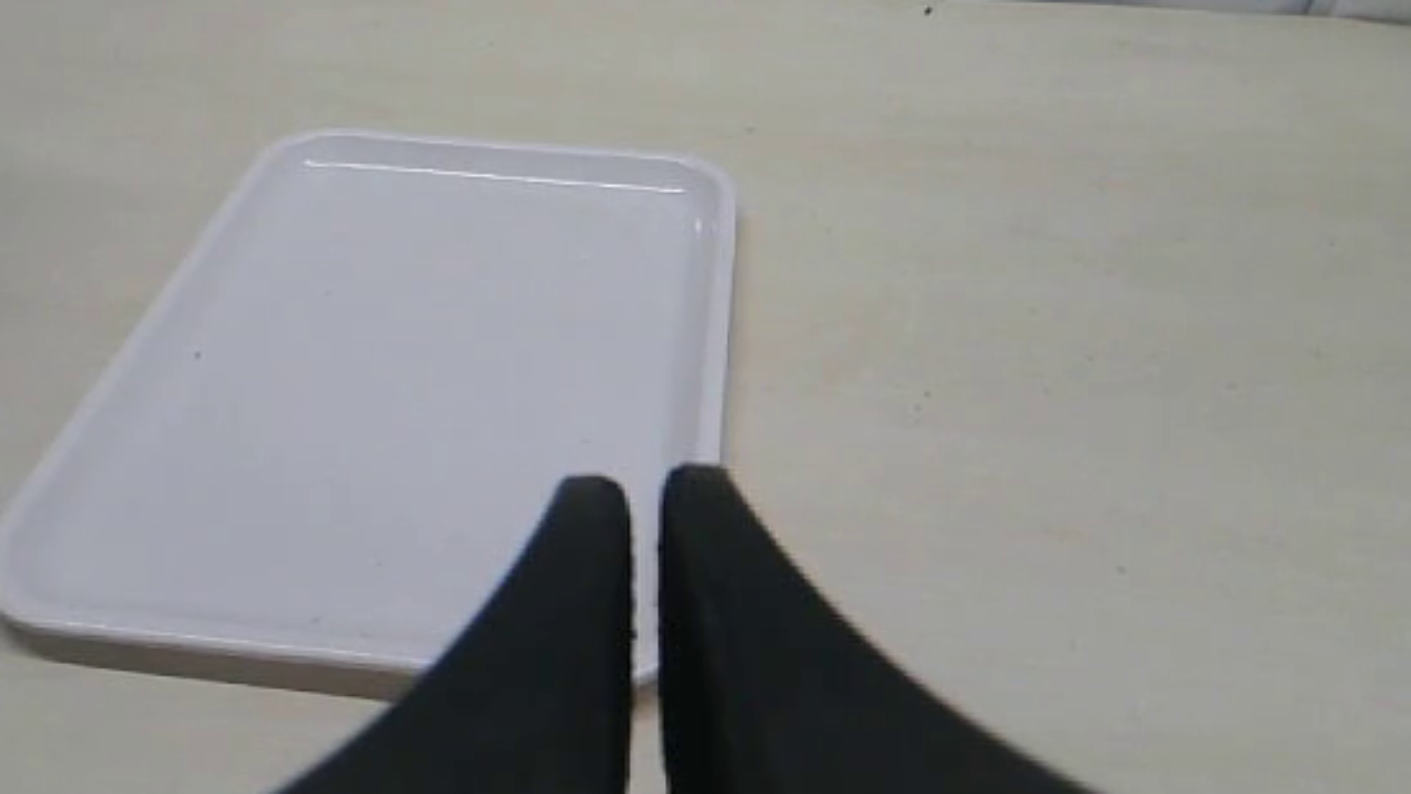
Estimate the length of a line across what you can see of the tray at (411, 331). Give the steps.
True size: about 20.1 cm
Edges: (98, 379), (721, 429)
Size in pixels = sqrt((721 - 98)^2 + (429 - 379)^2) = 625 px
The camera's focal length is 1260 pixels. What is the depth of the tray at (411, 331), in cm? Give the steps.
Depth = focal length * true size / size in pixels = 1260 * 20.1 / 625 = 40.5 cm
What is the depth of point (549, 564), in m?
0.094
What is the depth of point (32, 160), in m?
0.541
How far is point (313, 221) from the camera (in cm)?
50.3
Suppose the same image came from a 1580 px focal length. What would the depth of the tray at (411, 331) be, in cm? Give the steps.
Depth = focal length * true size / size in pixels = 1580 * 20.1 / 625 = 50.8 cm
